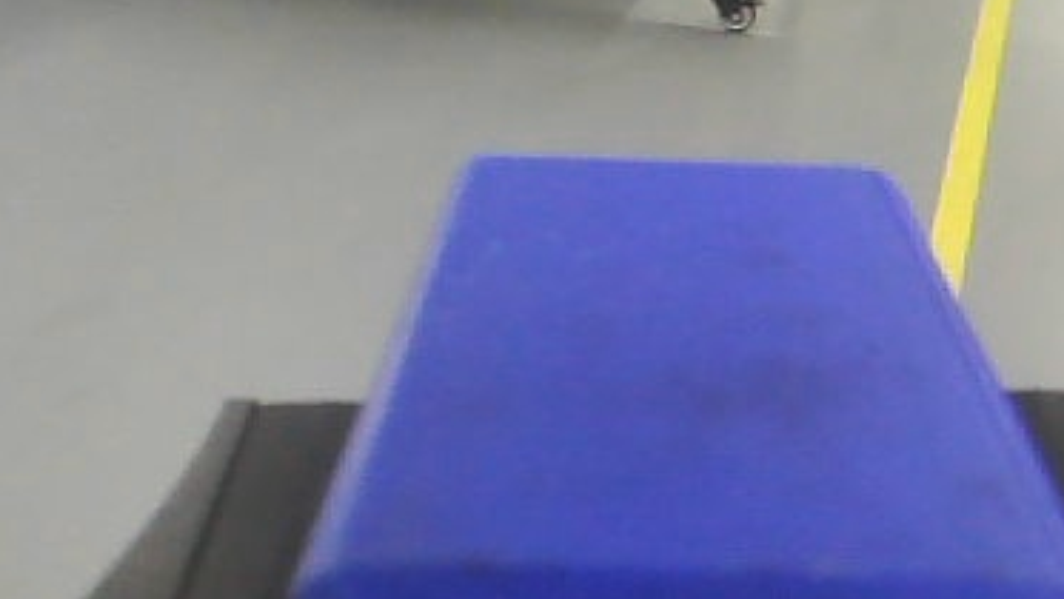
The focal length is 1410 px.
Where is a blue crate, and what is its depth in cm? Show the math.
Position in the image: (700, 546)
Edges: (326, 499), (1062, 499)
Apparent size = 1062 - 326 = 736 px
Physical size: about 4.1 cm
Distance = focal length * physical size / apparent size = 1410 * 4.1 / 736 = 7.9 cm
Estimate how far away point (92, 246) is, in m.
2.01
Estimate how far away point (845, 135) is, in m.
2.31
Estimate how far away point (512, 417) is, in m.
0.09
